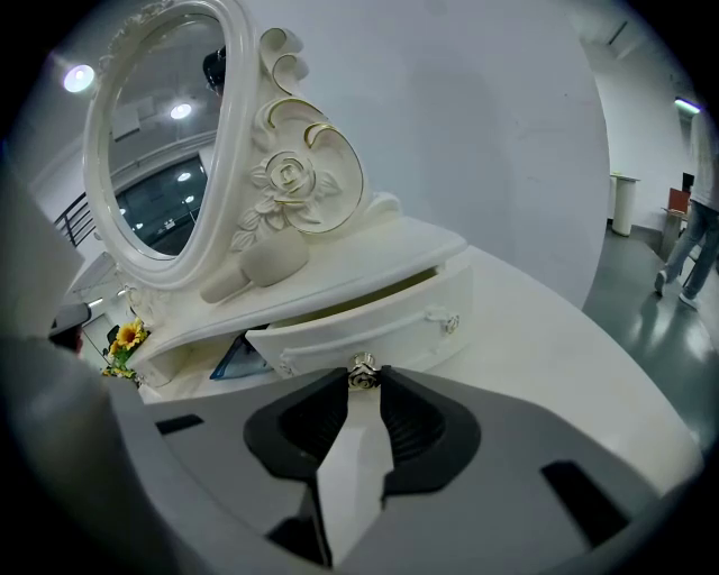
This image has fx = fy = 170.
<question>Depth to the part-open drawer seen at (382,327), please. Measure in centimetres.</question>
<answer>10.8</answer>
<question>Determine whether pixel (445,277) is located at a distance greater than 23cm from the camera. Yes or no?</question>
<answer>No</answer>
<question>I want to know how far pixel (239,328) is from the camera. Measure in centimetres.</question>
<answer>12.9</answer>
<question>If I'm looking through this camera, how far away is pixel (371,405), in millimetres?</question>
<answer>127</answer>
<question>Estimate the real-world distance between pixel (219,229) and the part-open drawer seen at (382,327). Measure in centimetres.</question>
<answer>25.2</answer>
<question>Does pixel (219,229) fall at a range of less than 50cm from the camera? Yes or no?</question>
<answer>Yes</answer>
